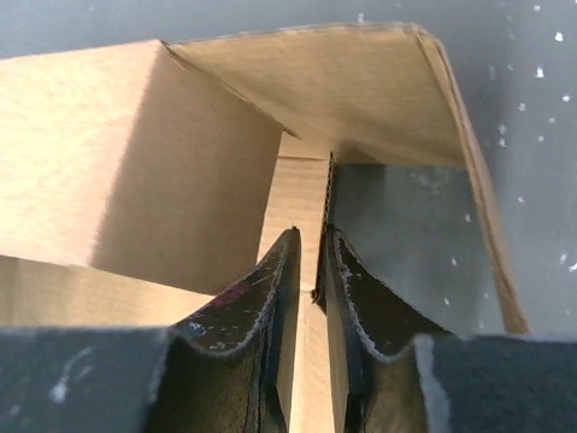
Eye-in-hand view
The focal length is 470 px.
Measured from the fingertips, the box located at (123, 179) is 2.8 in away.
